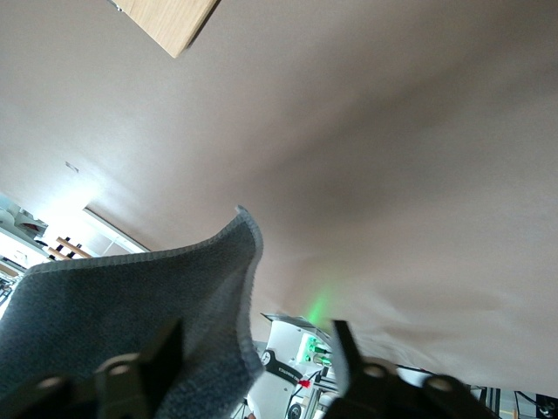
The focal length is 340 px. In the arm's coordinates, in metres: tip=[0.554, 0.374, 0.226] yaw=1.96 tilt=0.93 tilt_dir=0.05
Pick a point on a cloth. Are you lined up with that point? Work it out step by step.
Cloth: pixel (78, 313)
Spot straight below the gripper: (372, 78)
Offset right in the image ~ -0.096 m
Offset up in the image ~ -0.012 m
Image right, in the arm's axes = (cos(yaw), sin(yaw)) = (cos(1.96), sin(1.96)) = (-0.379, 0.925)
Image up, in the arm's axes = (-sin(yaw), cos(yaw)) = (-0.925, -0.379)
Move = offset right * image right + offset up * image up = -0.096 * (-0.379, 0.925) + (-0.012) * (-0.925, -0.379) = (0.047, -0.084) m
New position = tip + move = (0.554, 0.374) + (0.047, -0.084) = (0.601, 0.290) m
Length of the move = sqrt(0.047**2 + (-0.084)**2) = 0.096 m
Lined up (within 0.02 m)? 0.096 >= 0.02, so no
